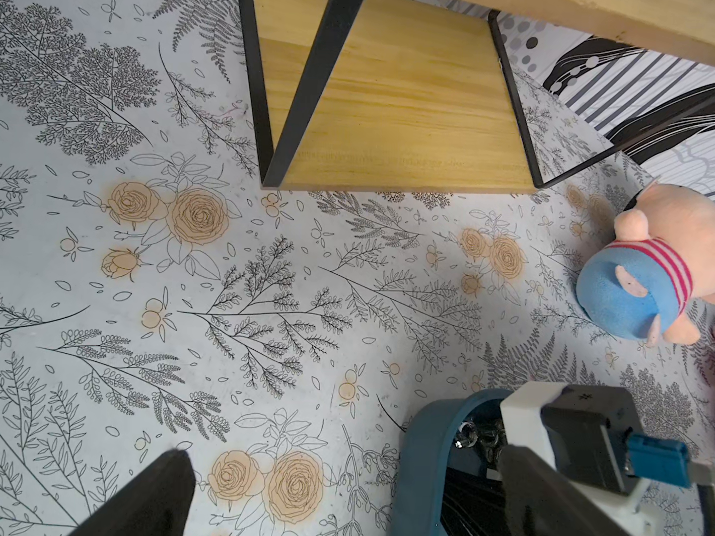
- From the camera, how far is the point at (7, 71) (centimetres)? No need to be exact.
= 21
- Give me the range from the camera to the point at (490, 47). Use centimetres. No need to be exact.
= 41
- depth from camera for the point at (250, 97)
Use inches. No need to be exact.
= 10
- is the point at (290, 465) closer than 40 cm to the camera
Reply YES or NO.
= YES.
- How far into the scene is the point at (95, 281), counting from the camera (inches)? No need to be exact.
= 8
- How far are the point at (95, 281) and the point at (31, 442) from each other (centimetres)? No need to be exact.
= 9
